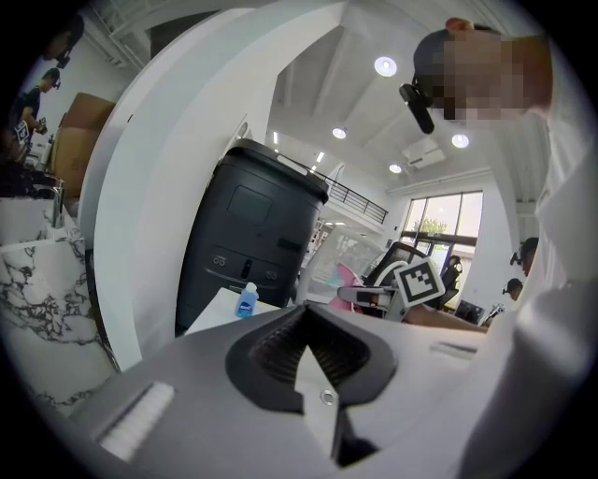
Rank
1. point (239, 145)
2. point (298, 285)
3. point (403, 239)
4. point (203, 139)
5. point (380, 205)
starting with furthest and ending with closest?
point (380, 205)
point (403, 239)
point (298, 285)
point (239, 145)
point (203, 139)

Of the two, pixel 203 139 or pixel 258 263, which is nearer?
pixel 203 139

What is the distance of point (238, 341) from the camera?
56 mm

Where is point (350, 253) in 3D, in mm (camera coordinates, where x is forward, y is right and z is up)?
(833, 306, -95)

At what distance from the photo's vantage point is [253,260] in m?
0.567

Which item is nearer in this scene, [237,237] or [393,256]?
[237,237]

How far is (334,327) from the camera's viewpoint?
0.077 metres

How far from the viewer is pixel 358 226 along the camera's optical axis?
6.622m

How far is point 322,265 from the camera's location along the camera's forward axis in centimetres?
84.1

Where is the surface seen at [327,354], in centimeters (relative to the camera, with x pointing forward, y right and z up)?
(8.1, 1.8, -8.1)

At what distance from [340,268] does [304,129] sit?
646.9 cm

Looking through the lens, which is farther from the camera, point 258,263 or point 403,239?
point 403,239

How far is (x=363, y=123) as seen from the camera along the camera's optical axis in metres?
4.114

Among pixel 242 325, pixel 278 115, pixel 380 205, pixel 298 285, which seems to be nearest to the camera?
pixel 242 325

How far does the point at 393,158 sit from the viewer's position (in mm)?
4810

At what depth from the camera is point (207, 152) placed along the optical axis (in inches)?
13.26

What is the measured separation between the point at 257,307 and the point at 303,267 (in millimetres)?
453

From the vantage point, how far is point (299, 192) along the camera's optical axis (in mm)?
603

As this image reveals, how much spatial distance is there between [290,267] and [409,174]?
7027 millimetres

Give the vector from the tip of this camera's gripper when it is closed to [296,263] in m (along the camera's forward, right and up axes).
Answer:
(0.568, -0.029, -0.072)

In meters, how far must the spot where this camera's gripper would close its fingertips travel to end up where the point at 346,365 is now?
0.054

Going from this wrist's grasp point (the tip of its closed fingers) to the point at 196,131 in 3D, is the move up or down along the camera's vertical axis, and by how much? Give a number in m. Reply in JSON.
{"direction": "up", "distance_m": 0.316}

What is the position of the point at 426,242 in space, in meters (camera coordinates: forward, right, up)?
(4.429, 4.901, -0.205)

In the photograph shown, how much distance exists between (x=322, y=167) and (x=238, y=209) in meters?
6.463

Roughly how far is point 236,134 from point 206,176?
5.111 feet

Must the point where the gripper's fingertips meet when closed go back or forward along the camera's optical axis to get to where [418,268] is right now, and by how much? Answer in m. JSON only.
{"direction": "forward", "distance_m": 0.075}

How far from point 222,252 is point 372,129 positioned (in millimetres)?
6232
